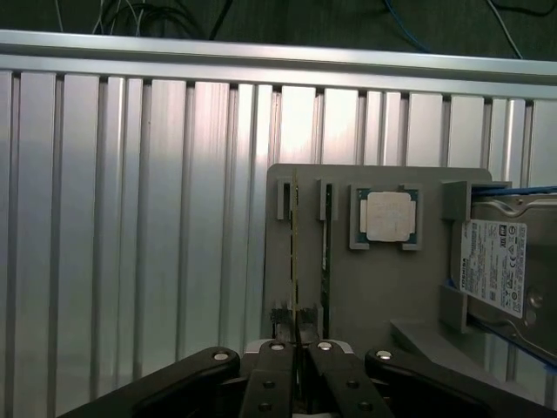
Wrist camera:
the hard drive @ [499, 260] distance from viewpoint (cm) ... 24
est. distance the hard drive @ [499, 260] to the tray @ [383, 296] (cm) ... 10
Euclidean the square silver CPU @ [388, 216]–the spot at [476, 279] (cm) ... 8
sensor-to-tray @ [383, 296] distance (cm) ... 31
